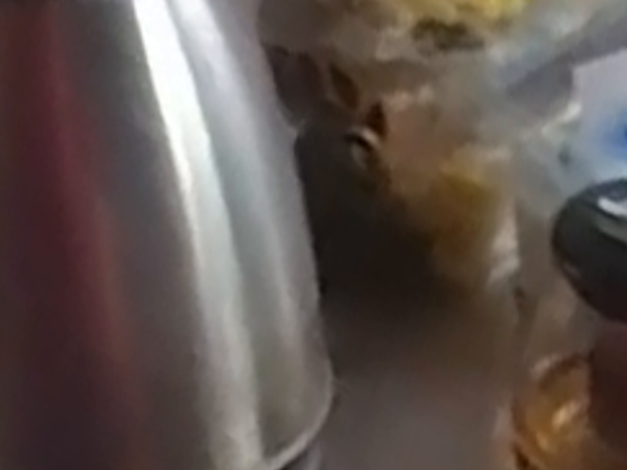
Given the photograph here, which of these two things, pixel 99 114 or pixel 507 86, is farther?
pixel 507 86

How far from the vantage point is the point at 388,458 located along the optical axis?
76.7 cm

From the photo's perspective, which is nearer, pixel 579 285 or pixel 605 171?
pixel 579 285

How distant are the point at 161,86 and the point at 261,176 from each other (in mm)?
47

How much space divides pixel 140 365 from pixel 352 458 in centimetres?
16.1

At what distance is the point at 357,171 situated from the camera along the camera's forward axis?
2.883 ft

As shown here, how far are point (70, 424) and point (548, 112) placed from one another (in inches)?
11.78

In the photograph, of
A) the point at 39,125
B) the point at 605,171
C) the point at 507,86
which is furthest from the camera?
the point at 507,86

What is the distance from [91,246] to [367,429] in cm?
19.9

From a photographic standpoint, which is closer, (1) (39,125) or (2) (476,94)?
(1) (39,125)

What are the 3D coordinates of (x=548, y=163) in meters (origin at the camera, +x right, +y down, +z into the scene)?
(0.105, -0.032, 0.827)

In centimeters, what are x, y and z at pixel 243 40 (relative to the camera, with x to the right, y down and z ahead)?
(-2.4, -6.7, 64.3)

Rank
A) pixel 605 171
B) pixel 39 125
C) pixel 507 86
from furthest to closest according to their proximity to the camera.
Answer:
pixel 507 86
pixel 605 171
pixel 39 125

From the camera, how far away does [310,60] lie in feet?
2.856

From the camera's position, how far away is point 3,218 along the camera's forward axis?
2.068 ft

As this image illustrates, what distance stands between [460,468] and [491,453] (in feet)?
0.059

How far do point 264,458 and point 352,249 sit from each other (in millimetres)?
200

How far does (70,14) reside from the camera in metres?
0.622

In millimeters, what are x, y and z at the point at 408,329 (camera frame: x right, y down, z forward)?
(43, 43, 844)

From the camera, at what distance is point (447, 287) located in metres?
0.874

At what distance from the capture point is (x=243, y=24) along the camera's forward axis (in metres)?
0.642

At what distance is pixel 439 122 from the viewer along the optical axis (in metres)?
0.894

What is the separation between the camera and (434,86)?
873mm
